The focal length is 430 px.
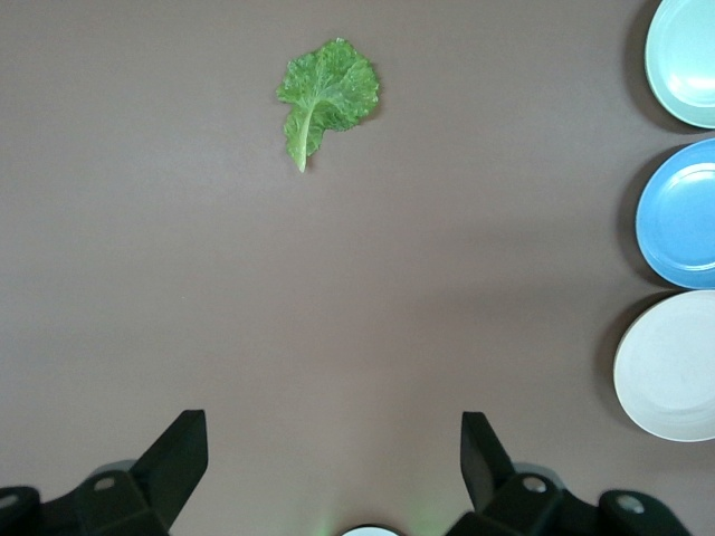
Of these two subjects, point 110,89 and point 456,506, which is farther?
point 456,506

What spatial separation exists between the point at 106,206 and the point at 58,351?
244 millimetres

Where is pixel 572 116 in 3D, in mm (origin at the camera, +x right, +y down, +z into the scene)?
(279, -206, 566)

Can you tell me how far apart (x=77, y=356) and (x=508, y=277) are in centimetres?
66.0

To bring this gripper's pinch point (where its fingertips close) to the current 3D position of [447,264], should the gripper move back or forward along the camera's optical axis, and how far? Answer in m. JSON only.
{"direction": "forward", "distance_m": 0.446}

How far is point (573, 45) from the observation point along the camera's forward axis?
55.0 centimetres

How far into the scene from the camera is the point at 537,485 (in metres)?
0.103

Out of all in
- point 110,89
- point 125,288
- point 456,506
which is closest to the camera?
point 110,89

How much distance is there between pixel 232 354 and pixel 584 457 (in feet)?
1.834

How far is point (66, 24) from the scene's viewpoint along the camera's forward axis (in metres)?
0.571

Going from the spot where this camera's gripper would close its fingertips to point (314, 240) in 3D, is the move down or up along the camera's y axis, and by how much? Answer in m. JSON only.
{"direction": "up", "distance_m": 0.108}

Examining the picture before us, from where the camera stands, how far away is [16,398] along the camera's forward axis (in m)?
0.680

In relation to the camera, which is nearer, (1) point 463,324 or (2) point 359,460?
(1) point 463,324

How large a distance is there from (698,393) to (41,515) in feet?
2.540

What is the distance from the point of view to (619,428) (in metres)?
0.646

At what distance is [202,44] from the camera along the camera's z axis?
0.568 metres

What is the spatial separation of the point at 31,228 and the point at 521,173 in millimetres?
702

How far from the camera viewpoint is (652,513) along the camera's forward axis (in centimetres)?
9.3

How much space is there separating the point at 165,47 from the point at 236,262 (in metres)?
0.301

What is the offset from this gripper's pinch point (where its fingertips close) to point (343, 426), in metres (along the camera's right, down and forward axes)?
(-0.017, 0.174, 0.501)

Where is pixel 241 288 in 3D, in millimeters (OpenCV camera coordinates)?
(-173, 23, 630)

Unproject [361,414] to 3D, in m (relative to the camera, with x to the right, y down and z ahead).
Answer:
(0.000, 0.217, 0.660)

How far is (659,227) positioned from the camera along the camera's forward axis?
57.7 cm

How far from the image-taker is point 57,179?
2.003 ft

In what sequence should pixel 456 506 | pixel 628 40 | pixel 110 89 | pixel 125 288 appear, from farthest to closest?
1. pixel 456 506
2. pixel 125 288
3. pixel 110 89
4. pixel 628 40

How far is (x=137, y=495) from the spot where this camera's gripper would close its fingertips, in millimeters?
77
